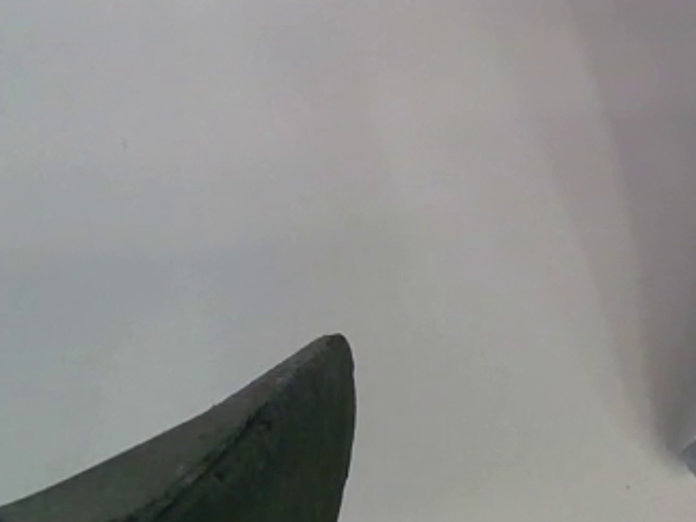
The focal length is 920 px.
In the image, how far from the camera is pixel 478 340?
0.320 metres

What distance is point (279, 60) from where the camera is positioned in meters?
0.368

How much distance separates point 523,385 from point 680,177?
0.403ft

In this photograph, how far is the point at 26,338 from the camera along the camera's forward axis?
304 millimetres

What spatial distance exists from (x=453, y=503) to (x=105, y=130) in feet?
0.574

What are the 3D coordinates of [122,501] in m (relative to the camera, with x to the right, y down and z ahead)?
(-0.019, 0.022, 0.089)

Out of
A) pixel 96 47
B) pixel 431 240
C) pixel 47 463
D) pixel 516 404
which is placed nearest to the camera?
pixel 47 463

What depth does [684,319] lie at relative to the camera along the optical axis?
0.334 meters

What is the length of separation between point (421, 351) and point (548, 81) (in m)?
0.139

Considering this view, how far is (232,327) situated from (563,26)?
202 millimetres

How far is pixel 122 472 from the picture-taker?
0.328ft

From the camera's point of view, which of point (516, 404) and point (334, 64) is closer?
point (516, 404)

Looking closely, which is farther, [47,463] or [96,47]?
[96,47]

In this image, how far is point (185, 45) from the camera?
1.201ft

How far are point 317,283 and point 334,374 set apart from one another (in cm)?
18.5

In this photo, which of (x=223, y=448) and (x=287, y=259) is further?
(x=287, y=259)

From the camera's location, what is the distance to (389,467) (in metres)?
0.295

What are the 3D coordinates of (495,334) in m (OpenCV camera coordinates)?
(0.053, 0.026, 0.322)

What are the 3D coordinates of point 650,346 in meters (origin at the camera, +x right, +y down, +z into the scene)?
(0.112, 0.032, 0.326)

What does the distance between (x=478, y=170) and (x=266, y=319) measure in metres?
0.101

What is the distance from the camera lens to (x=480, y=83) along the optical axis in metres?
0.377

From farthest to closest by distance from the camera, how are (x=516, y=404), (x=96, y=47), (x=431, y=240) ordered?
(x=96, y=47) → (x=431, y=240) → (x=516, y=404)

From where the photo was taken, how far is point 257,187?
339 millimetres
